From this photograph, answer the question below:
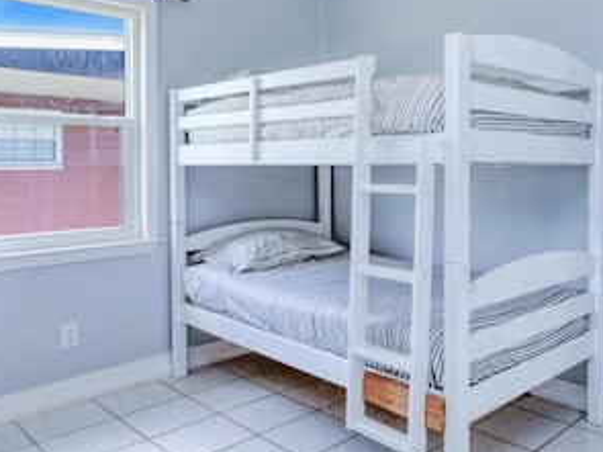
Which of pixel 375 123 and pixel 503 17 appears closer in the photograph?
pixel 375 123

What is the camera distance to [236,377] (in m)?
3.38

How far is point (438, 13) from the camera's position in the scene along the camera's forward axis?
3.15m

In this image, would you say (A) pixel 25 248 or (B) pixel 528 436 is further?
(A) pixel 25 248

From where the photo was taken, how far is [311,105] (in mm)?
2438

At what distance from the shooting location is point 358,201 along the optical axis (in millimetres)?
2192

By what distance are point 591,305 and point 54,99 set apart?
2.68 metres

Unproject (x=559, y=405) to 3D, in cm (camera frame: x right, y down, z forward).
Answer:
(119, 83, 270)

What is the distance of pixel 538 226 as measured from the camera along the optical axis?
2733mm

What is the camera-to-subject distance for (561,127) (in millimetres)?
2230

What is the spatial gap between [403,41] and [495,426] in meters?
2.08

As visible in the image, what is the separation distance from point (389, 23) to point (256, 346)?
6.37 ft

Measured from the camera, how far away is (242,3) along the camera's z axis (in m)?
3.58

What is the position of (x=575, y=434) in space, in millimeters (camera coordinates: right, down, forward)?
(1139, 868, 2419)

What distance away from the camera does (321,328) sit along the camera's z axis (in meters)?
2.42

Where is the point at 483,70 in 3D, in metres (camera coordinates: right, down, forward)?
(0.85, -0.73, 2.71)

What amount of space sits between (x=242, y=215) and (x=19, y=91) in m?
1.26

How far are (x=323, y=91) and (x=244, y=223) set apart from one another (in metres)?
1.39

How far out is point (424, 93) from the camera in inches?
78.4

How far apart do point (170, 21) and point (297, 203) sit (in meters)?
1.28

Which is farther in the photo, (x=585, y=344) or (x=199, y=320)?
(x=199, y=320)
